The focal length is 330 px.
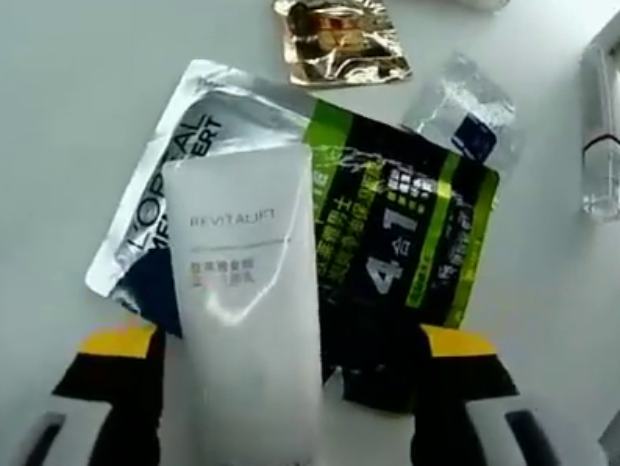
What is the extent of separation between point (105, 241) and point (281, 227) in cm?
8.0

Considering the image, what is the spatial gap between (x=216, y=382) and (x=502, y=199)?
0.151 meters

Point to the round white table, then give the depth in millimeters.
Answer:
[77,14], 140 millimeters

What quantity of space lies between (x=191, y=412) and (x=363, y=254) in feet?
0.329

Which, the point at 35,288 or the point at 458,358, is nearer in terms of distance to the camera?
the point at 458,358

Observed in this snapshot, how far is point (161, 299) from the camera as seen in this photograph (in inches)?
4.93

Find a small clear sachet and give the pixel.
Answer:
(463,108)

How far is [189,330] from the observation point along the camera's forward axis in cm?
11.0

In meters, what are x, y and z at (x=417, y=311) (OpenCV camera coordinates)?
(0.046, 0.034, 0.134)

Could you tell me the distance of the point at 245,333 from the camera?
0.358 ft

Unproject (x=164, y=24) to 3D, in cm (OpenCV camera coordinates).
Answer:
(-7.9, -11.4, 14.3)

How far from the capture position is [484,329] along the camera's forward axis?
0.138 metres

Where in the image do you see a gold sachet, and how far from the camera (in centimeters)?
(342, 39), 14.8 centimeters

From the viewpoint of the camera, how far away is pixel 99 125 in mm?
133

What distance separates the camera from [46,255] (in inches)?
4.82

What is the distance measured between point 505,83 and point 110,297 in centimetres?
23.6

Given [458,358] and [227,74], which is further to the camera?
[227,74]

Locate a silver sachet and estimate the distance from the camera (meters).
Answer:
(156, 199), 0.129 meters

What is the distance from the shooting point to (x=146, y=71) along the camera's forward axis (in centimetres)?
13.9

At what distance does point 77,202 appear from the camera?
0.127 metres

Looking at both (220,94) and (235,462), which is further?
(220,94)

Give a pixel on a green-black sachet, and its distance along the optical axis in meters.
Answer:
(406,222), 0.136 meters
